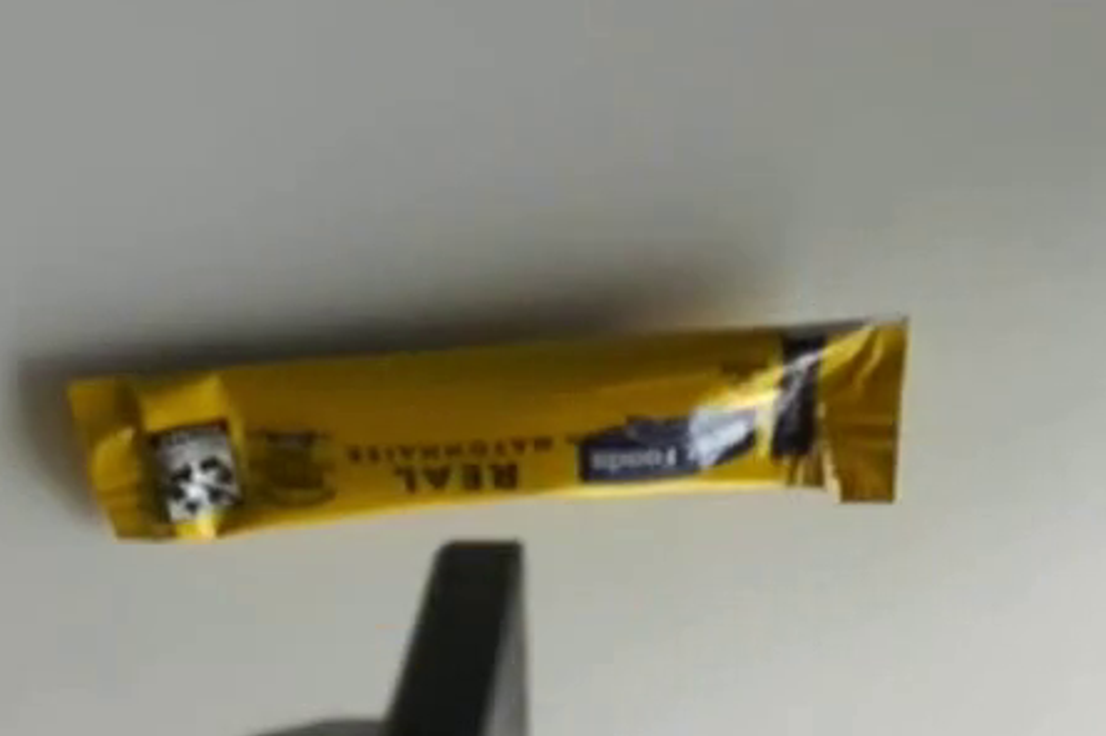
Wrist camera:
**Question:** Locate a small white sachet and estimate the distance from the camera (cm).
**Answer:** I don't see any small white sachet in this image.

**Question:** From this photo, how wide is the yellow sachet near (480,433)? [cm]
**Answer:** 2.1 cm

